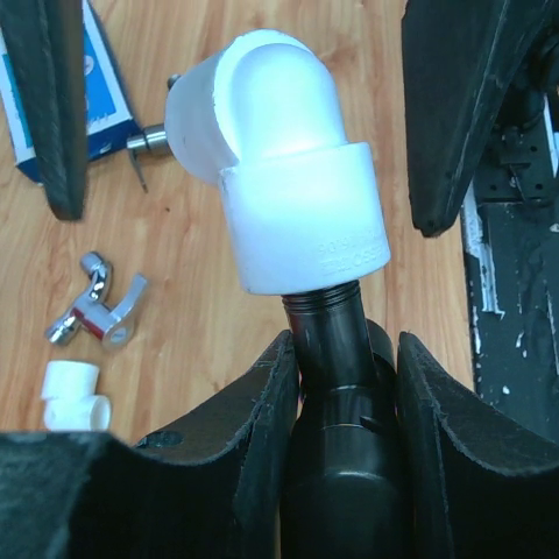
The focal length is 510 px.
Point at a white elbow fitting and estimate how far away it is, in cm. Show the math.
Pixel: (256, 139)
Endpoints: (220, 52), (340, 282)
Size in the image = sqrt((340 - 220)^2 + (282 - 52)^2) = 259 px
Actual size ≈ 5.5 cm
Distance from the camera = focal length * actual size / size in the image = 510 * 5.5 / 259 = 10.8 cm
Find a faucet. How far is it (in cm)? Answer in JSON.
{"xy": [110, 323], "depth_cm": 40.3}
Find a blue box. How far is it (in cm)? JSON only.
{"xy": [113, 125], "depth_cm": 47.0}
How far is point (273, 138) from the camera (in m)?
0.105
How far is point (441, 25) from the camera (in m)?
0.127
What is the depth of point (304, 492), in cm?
9.6
